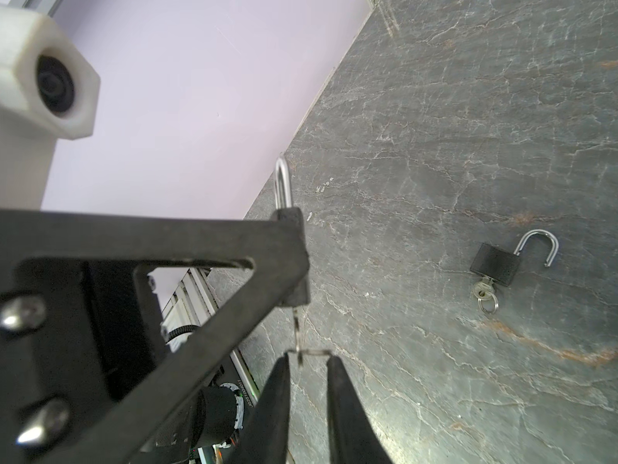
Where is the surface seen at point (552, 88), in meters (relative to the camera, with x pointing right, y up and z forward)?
(0.262, 0.145, 0.277)

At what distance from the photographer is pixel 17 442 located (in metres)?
0.050

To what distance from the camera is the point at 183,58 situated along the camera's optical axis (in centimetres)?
43.4

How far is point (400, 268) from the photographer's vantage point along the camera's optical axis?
309 mm

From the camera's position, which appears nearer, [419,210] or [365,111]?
[419,210]

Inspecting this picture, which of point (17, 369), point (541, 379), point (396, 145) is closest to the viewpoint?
point (17, 369)

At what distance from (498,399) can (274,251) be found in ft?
0.841

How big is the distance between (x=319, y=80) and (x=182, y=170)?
0.353m

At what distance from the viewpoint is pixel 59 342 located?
0.060 meters

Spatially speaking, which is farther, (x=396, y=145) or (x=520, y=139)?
(x=396, y=145)

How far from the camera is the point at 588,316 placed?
0.677ft

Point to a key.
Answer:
(296, 325)

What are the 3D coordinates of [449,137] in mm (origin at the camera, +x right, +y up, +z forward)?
(179, 113, 330)

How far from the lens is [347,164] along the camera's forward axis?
42.1 cm

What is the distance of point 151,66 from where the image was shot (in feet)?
1.361

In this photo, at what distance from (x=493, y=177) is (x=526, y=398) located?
19.4 centimetres

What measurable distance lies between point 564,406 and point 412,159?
268 millimetres

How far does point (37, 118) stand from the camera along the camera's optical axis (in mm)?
86
